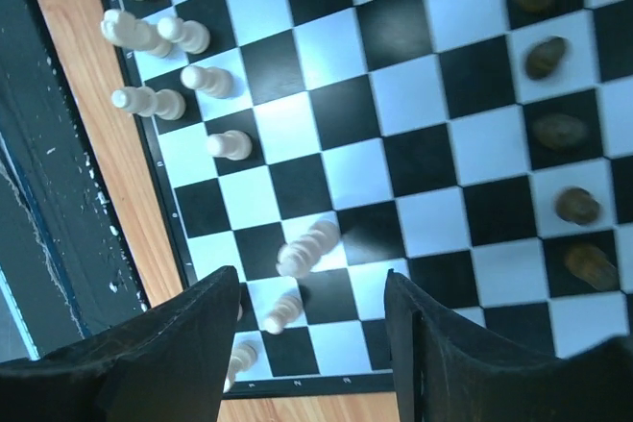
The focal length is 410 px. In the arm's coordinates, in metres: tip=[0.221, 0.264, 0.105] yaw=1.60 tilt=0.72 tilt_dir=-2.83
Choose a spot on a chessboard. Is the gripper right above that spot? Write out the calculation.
Chessboard: at (388, 103)
Going straight down, the gripper lands at: (350, 235)
Gap right in the image ≈ 0.019 m
Gap up in the image ≈ 0.067 m
Image right, in the arm's axes = (cos(yaw), sin(yaw)) = (cos(1.60), sin(1.60)) = (-0.029, 1.000)
Image up, in the arm's axes = (-sin(yaw), cos(yaw)) = (-1.000, -0.029)
Move = gap right * image right + gap up * image up = 0.019 * (-0.029, 1.000) + 0.067 * (-1.000, -0.029) = (-0.068, 0.017) m
New position = tip + move = (0.221, 0.264) + (-0.068, 0.017) = (0.153, 0.281) m
Length of the move = sqrt((-0.068)^2 + 0.017^2) = 0.070 m
Lined up (within 0.02 m)? 0.070 >= 0.02, so no
